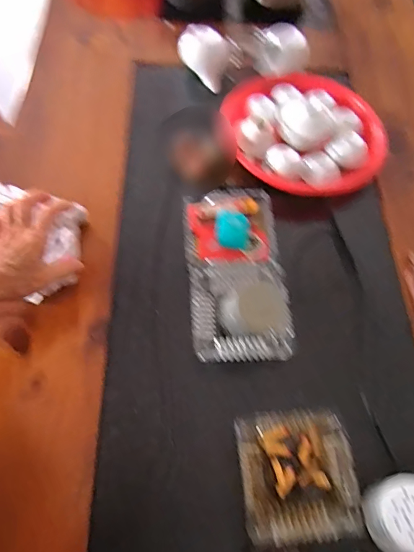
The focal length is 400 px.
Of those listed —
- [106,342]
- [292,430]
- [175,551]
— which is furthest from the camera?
[106,342]

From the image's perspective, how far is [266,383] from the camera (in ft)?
1.72

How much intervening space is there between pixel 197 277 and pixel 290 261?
0.13 metres

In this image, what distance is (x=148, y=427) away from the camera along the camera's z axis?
0.46m

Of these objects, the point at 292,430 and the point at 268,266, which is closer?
the point at 292,430

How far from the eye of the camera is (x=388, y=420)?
1.590ft

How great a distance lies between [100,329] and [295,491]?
0.30 meters

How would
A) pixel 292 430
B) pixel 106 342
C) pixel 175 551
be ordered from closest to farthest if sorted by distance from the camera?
pixel 175 551
pixel 292 430
pixel 106 342

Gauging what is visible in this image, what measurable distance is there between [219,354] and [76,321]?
0.619 feet

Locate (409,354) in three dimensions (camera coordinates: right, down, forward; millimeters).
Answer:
(255, 100, 505)

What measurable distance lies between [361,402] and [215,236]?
28.3 centimetres

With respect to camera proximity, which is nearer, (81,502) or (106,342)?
(81,502)

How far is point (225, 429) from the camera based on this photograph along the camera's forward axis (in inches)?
18.89

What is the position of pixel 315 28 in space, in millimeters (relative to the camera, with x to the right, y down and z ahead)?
(230, -525, 887)

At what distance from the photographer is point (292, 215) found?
649 mm

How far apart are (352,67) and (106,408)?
2.632 ft

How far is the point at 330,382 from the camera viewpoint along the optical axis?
0.53 meters

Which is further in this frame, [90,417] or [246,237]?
[246,237]

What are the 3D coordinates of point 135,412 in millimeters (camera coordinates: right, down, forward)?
(-84, 160, 464)

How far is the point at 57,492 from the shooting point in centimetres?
41.7

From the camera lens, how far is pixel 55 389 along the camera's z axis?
0.47 meters

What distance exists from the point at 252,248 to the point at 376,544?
1.163 feet

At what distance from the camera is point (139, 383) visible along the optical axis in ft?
1.58
